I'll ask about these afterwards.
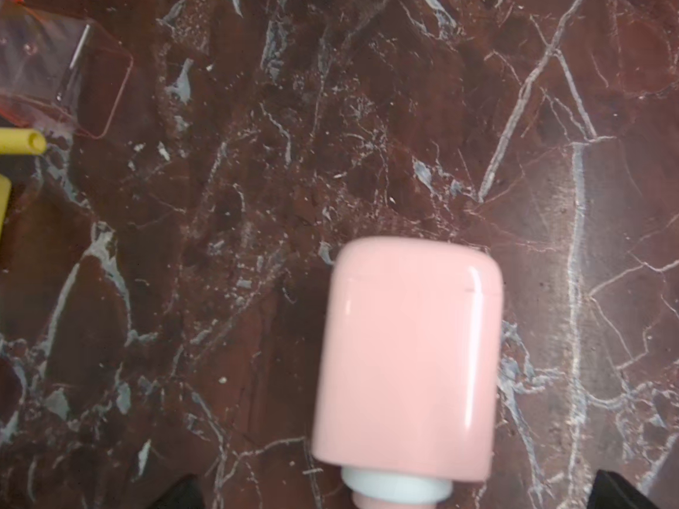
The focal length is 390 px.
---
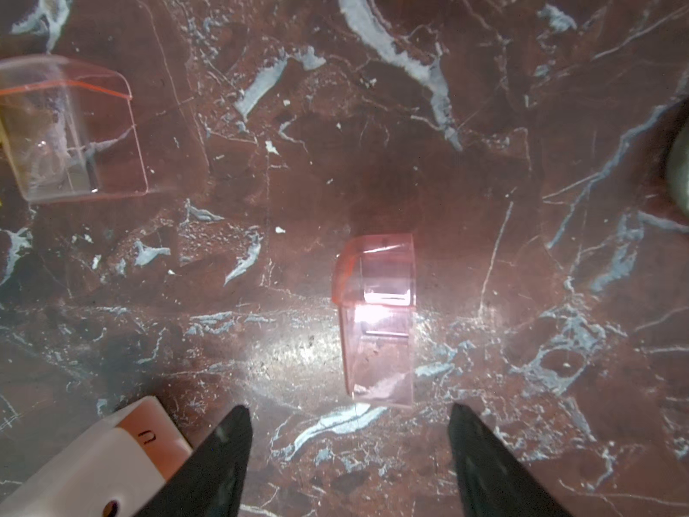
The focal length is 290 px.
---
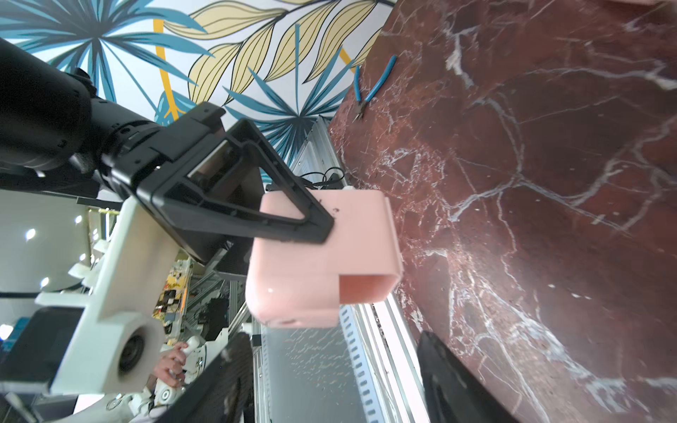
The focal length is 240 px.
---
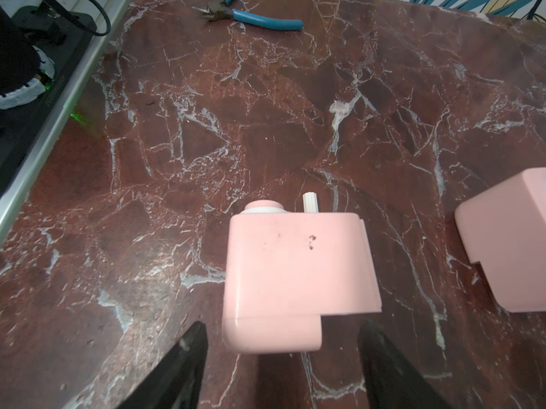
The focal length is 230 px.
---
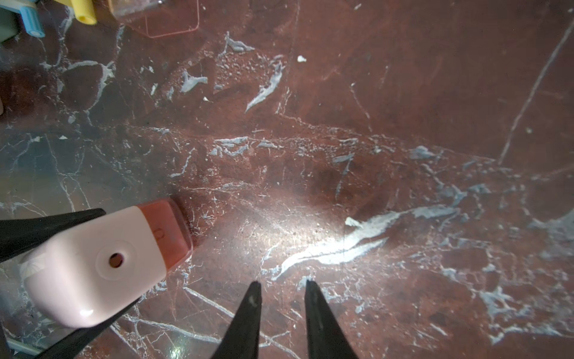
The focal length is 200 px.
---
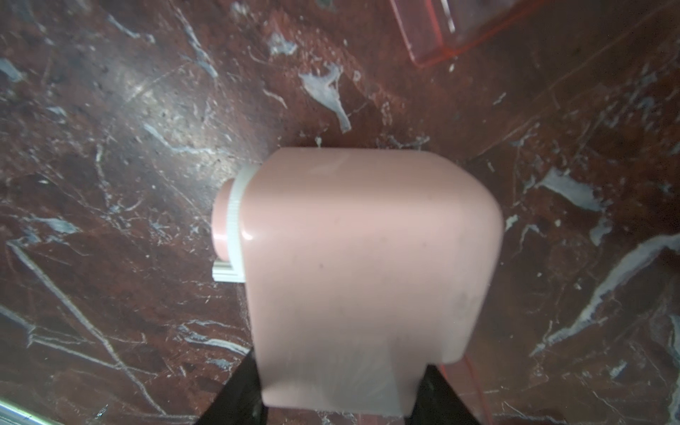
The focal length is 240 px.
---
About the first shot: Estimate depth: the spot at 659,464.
The camera is 15.6 centimeters from the spot at 659,464.

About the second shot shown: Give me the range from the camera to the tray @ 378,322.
The depth is 16.6 centimeters.

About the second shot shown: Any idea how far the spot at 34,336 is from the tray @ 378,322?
Estimated: 24.3 centimeters.

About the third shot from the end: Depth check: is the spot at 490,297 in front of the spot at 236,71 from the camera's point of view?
Yes

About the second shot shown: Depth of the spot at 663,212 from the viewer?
Depth: 13.1 centimeters.

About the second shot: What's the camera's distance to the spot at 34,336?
The camera is 20.8 centimeters from the spot at 34,336.

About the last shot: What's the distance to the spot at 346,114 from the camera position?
9.5 centimeters or so.

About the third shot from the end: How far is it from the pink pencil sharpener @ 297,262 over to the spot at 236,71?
roughly 21.3 centimeters

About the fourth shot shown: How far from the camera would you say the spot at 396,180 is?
Depth: 20.6 centimeters.

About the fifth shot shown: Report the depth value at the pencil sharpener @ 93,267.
Approximately 11.2 centimeters.

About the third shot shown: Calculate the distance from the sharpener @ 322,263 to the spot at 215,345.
That's roughly 99.8 centimeters.

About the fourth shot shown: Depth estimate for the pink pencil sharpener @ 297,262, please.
11.6 centimeters.

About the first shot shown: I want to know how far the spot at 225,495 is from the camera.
I'd say 18.7 centimeters.

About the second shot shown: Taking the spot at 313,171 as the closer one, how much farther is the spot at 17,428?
It's 8.6 centimeters farther away.

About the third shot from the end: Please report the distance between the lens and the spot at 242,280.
About 11.2 centimeters.

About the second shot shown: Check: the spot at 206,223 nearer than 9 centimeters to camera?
No

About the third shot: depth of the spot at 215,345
The depth is 89.2 centimeters.

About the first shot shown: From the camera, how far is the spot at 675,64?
Roughly 19.2 centimeters.

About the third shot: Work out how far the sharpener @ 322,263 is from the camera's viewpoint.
The depth is 11.7 centimeters.

